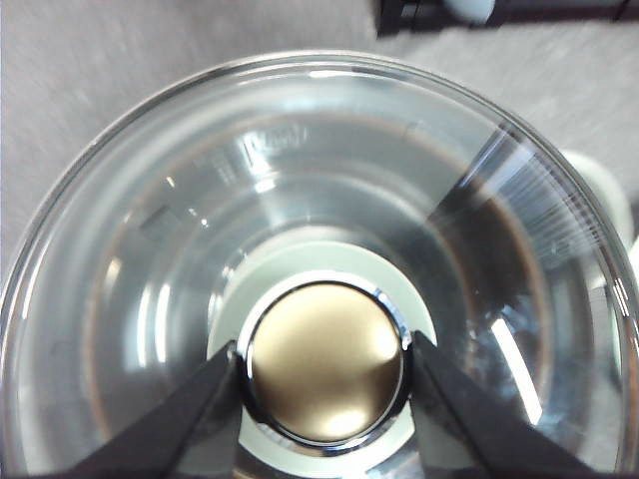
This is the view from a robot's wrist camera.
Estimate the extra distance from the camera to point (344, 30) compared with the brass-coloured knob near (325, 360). Approximately 0.239 metres.
